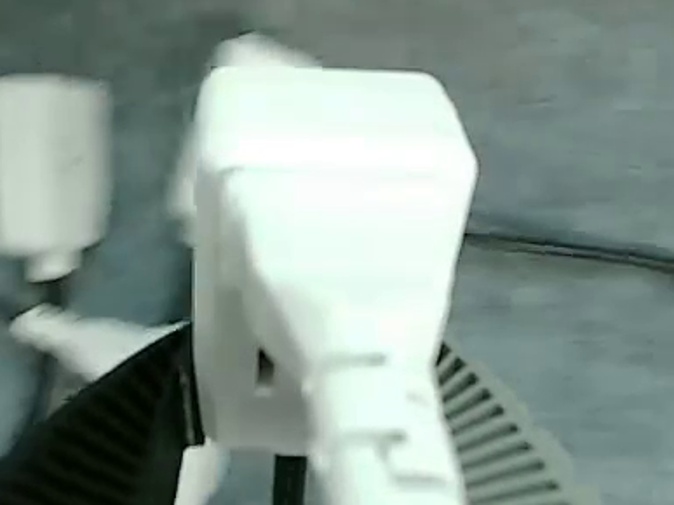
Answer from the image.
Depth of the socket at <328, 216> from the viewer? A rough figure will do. Around 92 millimeters
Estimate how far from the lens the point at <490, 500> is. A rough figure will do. Around 89 millimeters
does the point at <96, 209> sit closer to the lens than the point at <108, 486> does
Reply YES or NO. NO
